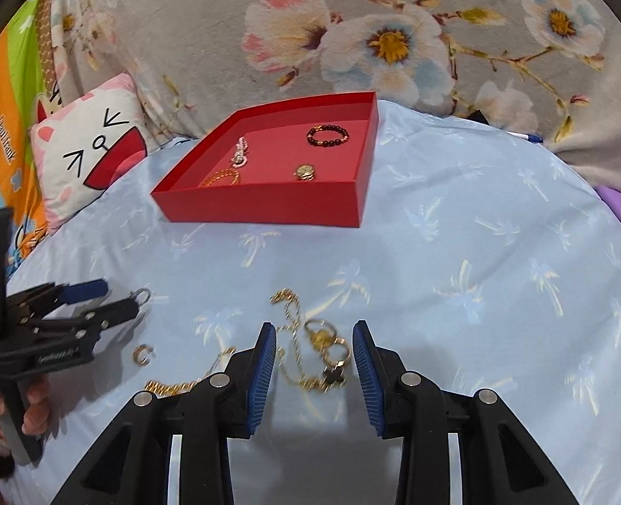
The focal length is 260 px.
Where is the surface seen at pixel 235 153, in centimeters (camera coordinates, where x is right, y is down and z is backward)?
(-12.0, -16.0, -38.7)

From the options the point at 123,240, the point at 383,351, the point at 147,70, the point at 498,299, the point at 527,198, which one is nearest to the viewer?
the point at 383,351

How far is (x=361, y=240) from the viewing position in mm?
216

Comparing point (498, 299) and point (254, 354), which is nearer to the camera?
point (254, 354)

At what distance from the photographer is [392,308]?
164mm

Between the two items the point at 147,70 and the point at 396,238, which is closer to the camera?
the point at 396,238

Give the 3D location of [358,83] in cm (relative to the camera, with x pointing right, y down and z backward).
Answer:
(8.3, -29.9, -38.8)

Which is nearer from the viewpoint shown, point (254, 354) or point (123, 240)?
point (254, 354)

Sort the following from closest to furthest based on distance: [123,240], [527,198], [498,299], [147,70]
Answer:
1. [498,299]
2. [527,198]
3. [123,240]
4. [147,70]

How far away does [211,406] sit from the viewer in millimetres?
63

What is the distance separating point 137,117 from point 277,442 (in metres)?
0.746

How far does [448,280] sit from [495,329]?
0.051 m

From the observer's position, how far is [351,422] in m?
0.115

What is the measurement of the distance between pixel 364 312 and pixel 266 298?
0.231 feet

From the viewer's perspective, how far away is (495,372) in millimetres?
115

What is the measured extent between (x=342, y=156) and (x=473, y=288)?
219 mm

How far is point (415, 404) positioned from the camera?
63mm

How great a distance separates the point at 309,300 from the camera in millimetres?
181

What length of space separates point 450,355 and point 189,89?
65.2cm

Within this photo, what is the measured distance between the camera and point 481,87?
0.299 metres

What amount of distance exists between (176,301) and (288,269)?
0.328ft

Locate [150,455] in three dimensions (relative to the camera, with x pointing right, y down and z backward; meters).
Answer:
(-0.043, 0.053, -0.043)

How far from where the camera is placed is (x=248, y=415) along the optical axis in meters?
0.065
